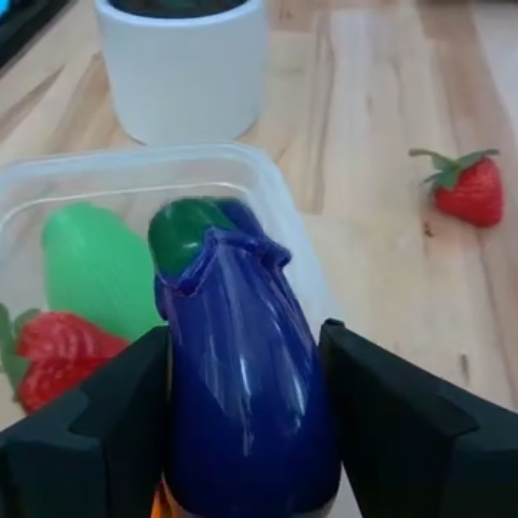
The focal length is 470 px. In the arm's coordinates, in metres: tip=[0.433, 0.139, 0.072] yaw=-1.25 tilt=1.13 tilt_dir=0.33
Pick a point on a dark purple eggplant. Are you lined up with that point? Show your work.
Dark purple eggplant: at (229, 301)
Going straight down, the gripper lands at: (242, 345)
Error right in the picture ≈ -0.003 m
Error up in the picture ≈ -0.007 m, ignoring height (the point only appears above the landing spot because of the viewpoint)
Picture right, in the arm's axes = (cos(yaw), sin(yaw)) = (cos(-1.25), sin(-1.25)) = (0.315, -0.949)
Picture up, in the arm's axes = (-sin(yaw), cos(yaw)) = (0.949, 0.315)
Move = error right × picture right + error up × picture up = -0.003 × (0.315, -0.949) + (-0.007) × (0.949, 0.315) = (-0.008, 0.001) m
New position = tip + move = (0.433, 0.139) + (-0.008, 0.001) = (0.425, 0.140) m
Length of the move = √((-0.008)² + 0.001²) = 0.008 m
Lined up (within 0.02 m)? 0.008 < 0.02, so yes
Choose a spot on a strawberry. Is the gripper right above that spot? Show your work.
Strawberry: at (58, 366)
Going straight down, the gripper lands at: (242, 345)
Error right in the picture ≈ -0.049 m
Error up in the picture ≈ 0.005 m, ignoring height (the point only appears below the landing spot because of the viewpoint)
Picture right, in the arm's axes = (cos(yaw), sin(yaw)) = (cos(-1.25), sin(-1.25)) = (0.315, -0.949)
Picture up, in the arm's axes = (-sin(yaw), cos(yaw)) = (0.949, 0.315)
Move = error right × picture right + error up × picture up = -0.049 × (0.315, -0.949) + 0.005 × (0.949, 0.315) = (-0.011, 0.048) m
New position = tip + move = (0.433, 0.139) + (-0.011, 0.048) = (0.422, 0.187) m
Length of the move = √((-0.011)² + 0.048²) = 0.049 m
Lined up (within 0.02 m)? 0.049 ≥ 0.02, so no
